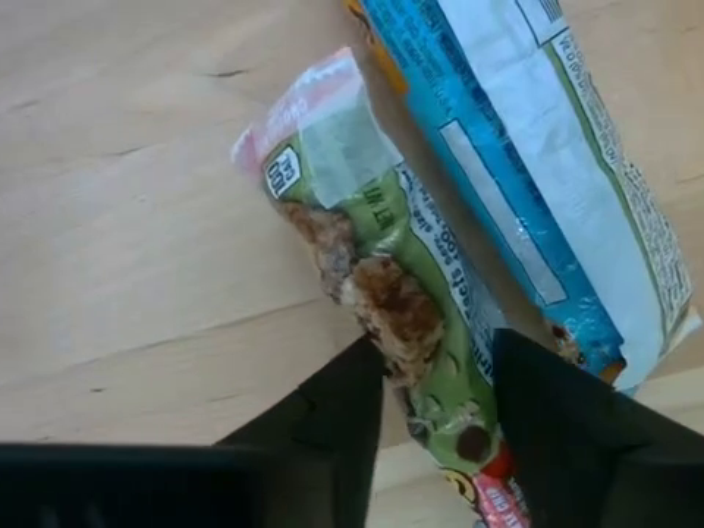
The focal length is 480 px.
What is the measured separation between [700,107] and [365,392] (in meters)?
0.102

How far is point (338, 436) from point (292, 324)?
62mm

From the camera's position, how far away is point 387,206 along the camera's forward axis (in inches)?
3.49

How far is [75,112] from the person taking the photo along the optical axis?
0.112 metres

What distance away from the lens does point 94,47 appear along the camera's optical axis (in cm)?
10.9

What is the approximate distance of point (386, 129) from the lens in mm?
109

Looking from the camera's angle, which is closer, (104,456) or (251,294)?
(104,456)

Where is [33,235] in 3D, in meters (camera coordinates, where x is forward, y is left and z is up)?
(0.120, 0.078, 0.007)

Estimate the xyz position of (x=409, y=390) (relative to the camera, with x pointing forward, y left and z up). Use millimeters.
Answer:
(95, -12, -26)

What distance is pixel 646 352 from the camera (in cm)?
10.1

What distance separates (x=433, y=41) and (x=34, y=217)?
0.102m

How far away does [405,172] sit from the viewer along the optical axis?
9.0 centimetres

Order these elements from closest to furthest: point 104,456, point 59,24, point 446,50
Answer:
point 104,456
point 446,50
point 59,24

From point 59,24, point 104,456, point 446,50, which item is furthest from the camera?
point 59,24

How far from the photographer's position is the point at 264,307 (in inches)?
4.78

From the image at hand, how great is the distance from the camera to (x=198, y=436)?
13.1 centimetres

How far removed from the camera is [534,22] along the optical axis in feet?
0.269

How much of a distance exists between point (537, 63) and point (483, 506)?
0.296ft

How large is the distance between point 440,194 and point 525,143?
29 millimetres

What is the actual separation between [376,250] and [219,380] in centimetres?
6.4

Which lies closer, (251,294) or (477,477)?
(477,477)

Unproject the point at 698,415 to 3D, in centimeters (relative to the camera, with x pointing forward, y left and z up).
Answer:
(12.3, -9.5, -4.2)

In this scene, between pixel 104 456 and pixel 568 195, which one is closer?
pixel 104 456
